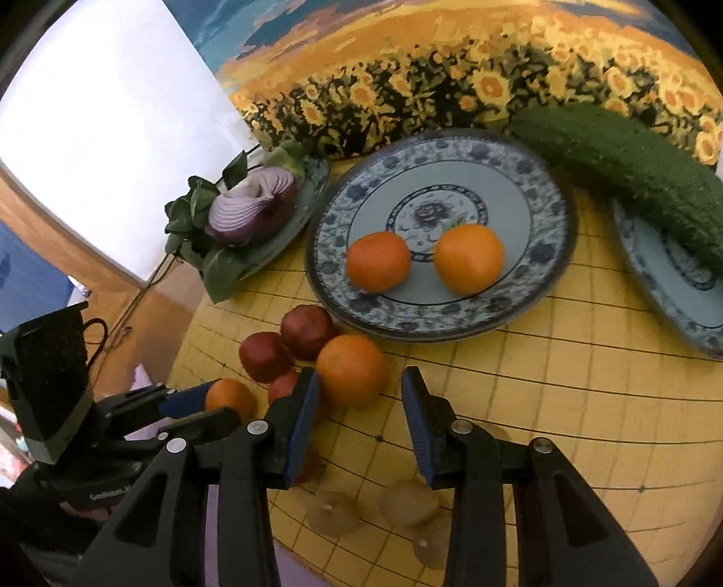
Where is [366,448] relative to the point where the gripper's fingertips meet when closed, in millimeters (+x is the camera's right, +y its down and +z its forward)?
(1, 38, -2)

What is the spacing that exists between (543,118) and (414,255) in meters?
0.121

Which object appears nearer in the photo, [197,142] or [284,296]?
[284,296]

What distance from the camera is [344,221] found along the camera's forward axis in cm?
20.1

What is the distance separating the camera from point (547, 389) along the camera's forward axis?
10.2 centimetres

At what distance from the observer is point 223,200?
21.2 centimetres

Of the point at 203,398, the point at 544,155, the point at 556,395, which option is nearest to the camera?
the point at 556,395

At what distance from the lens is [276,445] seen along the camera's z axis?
0.072 m

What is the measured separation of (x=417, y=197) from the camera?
7.30 inches

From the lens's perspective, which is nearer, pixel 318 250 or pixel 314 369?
pixel 314 369

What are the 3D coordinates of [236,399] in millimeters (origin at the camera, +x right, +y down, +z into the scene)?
(-78, 60, 151)

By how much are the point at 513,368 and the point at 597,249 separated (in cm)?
8.8

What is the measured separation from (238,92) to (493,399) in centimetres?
36.7

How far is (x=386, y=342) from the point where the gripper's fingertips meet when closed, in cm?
2.9

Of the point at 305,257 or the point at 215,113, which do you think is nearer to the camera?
the point at 305,257

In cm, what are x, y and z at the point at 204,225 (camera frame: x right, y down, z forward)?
(-13.6, -6.6, 20.5)

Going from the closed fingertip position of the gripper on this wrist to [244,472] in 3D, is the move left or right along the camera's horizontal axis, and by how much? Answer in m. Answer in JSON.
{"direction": "left", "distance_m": 0.032}

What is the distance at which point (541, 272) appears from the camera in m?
0.115

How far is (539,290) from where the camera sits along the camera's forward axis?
0.351ft

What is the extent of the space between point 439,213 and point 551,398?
0.420ft

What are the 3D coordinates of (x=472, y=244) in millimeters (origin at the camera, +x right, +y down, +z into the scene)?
(50, -26, 116)

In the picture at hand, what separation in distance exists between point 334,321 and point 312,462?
0.275 feet

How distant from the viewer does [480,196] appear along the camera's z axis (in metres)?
0.161

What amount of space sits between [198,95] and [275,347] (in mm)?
373

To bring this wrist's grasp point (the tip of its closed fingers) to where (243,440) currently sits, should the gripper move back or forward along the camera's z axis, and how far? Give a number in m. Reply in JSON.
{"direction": "back", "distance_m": 0.060}

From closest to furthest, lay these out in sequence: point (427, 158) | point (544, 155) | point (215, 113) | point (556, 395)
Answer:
1. point (556, 395)
2. point (544, 155)
3. point (427, 158)
4. point (215, 113)

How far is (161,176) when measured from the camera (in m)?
0.316
